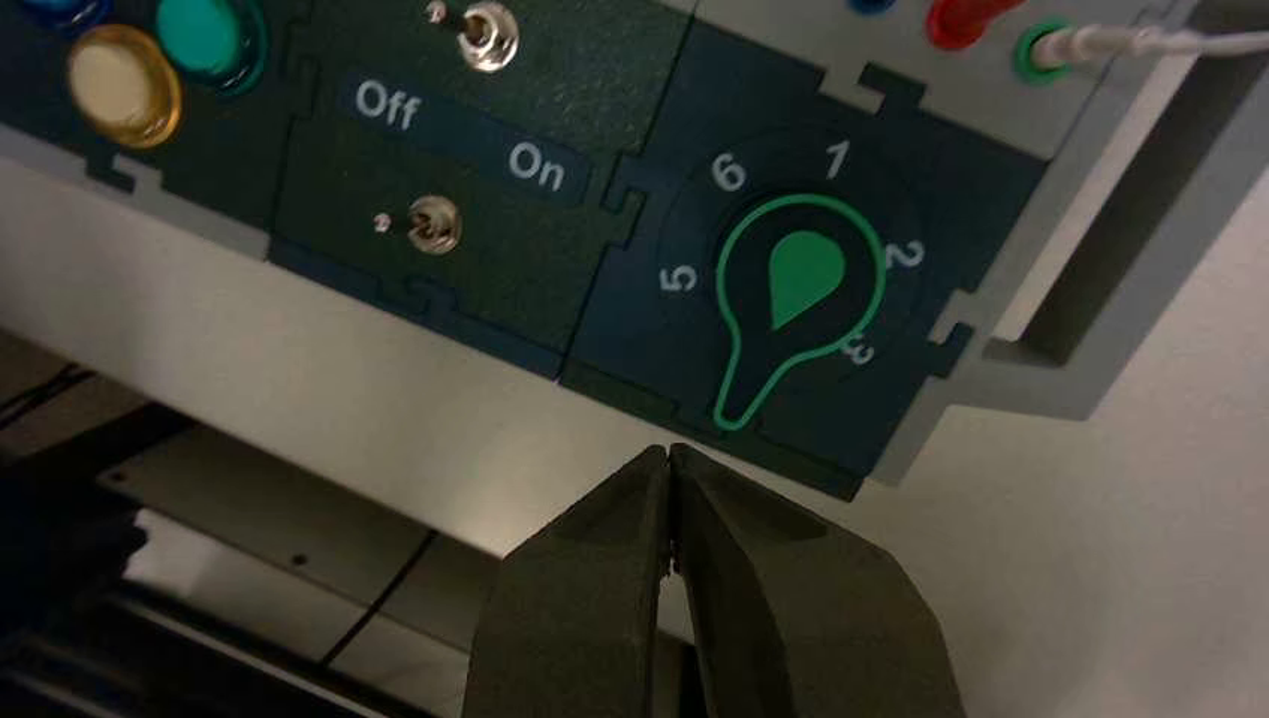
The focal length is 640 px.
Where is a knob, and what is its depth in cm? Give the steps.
Pixel: (799, 292)
Endpoints: (720, 311), (875, 313)
Size in pixels = sqrt((875 - 720)^2 + (313 - 311)^2) = 155 px
Physical size ≈ 3.9 cm
Distance = focal length * physical size / size in pixels = 640 * 3.9 / 155 = 16.1 cm
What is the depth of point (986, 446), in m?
0.28
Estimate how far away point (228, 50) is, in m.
0.17
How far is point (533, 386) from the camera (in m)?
0.30
